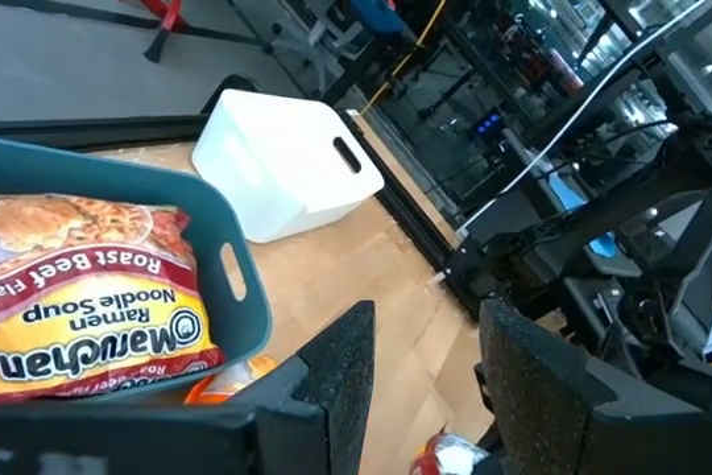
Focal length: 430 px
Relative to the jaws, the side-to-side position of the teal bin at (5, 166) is 22 cm to the left.
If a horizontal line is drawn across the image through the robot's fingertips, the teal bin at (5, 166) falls above it.
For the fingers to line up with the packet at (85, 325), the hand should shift 16 cm to the left.
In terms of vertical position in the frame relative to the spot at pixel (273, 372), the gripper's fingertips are further up.
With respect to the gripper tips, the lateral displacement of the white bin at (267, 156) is 12 cm to the left.
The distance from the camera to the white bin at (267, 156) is 40 cm.
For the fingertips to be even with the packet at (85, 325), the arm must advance 8 cm.
